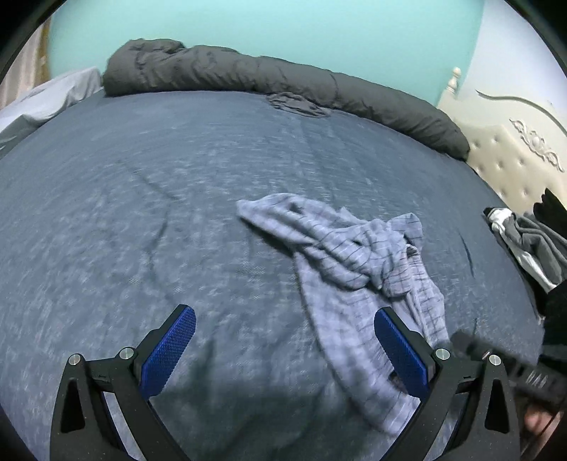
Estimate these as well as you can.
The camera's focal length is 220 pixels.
Question: Checking: how far is the rolled duvet at pixel (x=284, y=82) from pixel (x=197, y=372)? Don't guess: give "none" if it isn't shown.
Answer: 83.8 centimeters.

Question: Find any garment and give the pixel. Don't guess: give "none" if it isn't shown.
Answer: (x=354, y=262)

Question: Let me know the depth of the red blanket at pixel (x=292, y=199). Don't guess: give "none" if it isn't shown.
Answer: none

